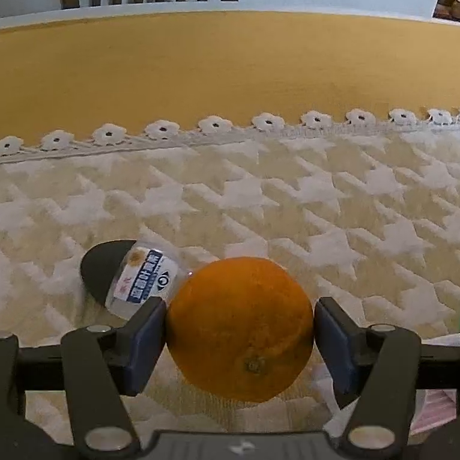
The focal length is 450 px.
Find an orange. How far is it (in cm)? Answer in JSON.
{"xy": [239, 317], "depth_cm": 13.1}
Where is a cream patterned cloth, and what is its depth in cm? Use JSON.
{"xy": [417, 225], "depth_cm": 25.3}
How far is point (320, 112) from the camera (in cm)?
31.4
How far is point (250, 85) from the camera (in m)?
0.327
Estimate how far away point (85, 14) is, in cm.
38.8
